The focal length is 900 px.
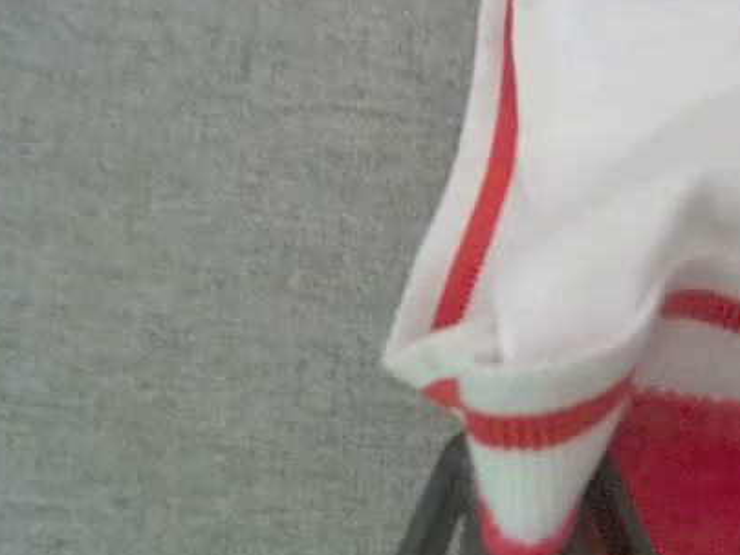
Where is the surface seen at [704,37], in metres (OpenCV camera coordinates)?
(0.050, -0.037, 0.133)

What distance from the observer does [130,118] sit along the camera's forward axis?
0.520ft

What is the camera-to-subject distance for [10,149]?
158 mm

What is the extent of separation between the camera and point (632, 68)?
0.133 meters

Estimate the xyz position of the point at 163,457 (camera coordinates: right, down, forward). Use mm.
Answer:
(-31, 28, 144)

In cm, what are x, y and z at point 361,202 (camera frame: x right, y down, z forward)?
(-0.1, -1.2, 15.3)

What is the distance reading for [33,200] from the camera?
155 millimetres

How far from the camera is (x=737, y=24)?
133mm

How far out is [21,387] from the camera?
0.485 feet

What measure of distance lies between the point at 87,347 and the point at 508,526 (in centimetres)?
8.8

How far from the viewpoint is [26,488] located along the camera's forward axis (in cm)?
14.4

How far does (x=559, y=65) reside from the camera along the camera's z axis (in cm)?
13.8

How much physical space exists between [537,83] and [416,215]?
2.9 centimetres

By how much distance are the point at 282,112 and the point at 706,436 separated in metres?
0.086

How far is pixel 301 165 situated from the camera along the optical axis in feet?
0.508
